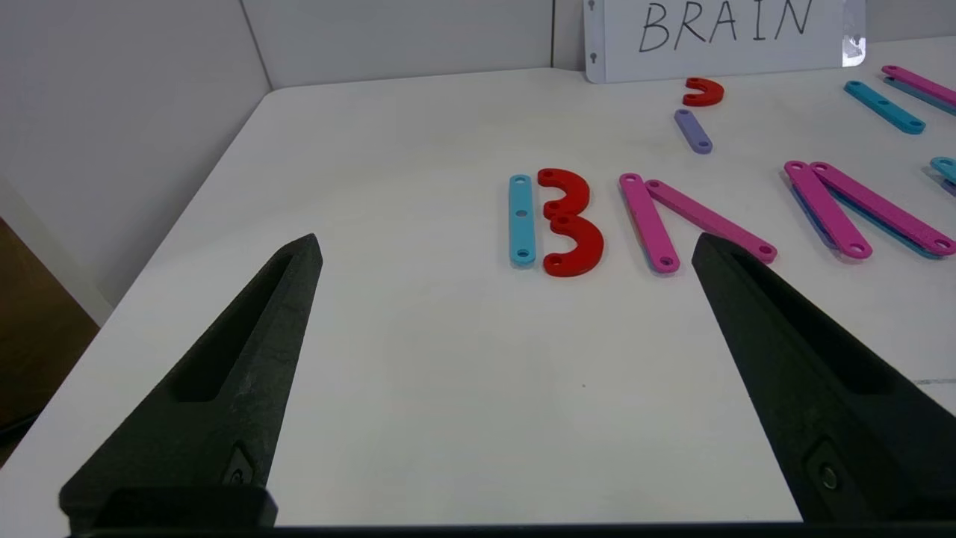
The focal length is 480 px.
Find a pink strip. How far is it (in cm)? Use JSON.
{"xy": [708, 217], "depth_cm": 38.6}
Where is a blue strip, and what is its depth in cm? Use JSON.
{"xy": [894, 114], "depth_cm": 47.3}
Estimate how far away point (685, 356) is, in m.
0.304
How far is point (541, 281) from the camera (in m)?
0.361
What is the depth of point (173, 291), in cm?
38.9
